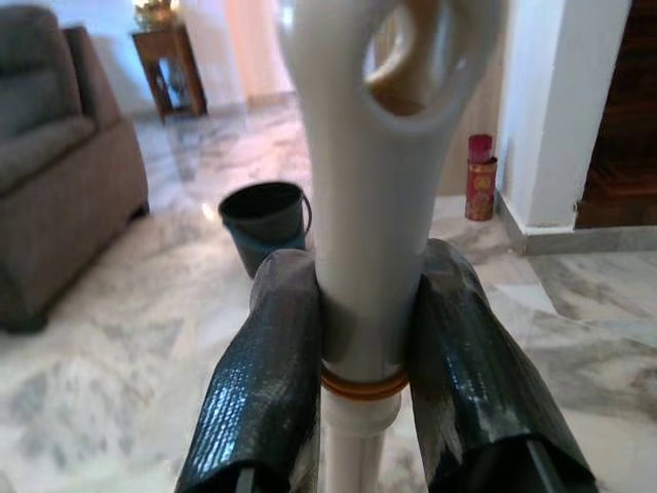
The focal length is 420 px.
How far does the spot at (613, 49) sit from the spot at (121, 475)? Answer in inches. Answer: 59.1
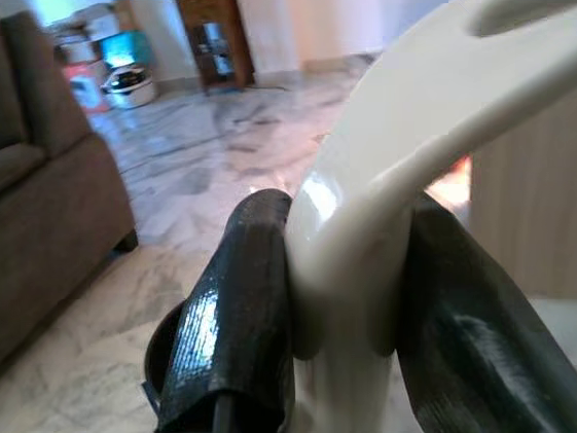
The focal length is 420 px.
How far does the spot at (535, 218) sit from the spot at (544, 100)? Answer in inches. Answer: 35.6
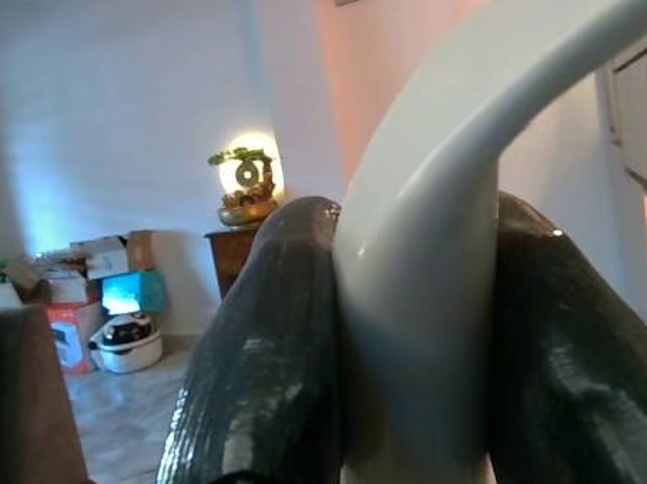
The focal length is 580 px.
How far does the spot at (463, 184) sit from the spot at (365, 303)? Answer in inches. Answer: 0.7
